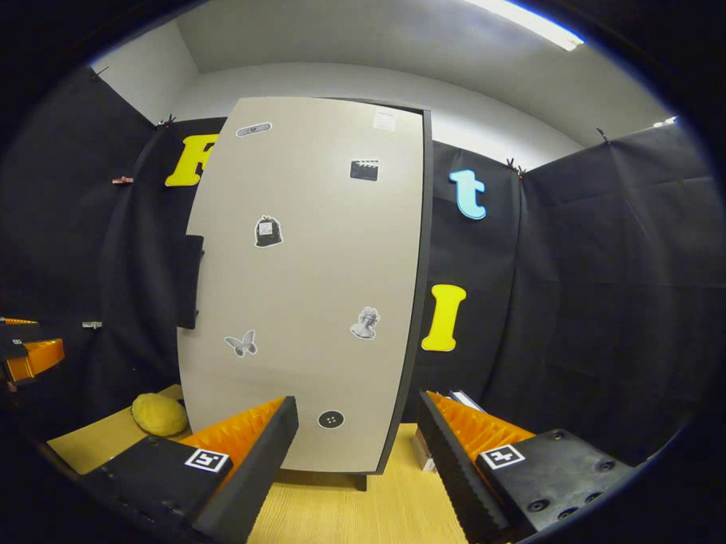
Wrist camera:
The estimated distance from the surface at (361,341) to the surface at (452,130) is 1341 mm.
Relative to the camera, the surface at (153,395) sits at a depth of 463 mm.
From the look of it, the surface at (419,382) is 1001 mm from the camera.
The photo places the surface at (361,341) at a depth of 362 mm.
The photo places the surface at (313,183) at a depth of 359 mm.
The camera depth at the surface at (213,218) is 324 mm.
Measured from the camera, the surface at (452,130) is 1134 mm away.
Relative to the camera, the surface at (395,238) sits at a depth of 381 mm.
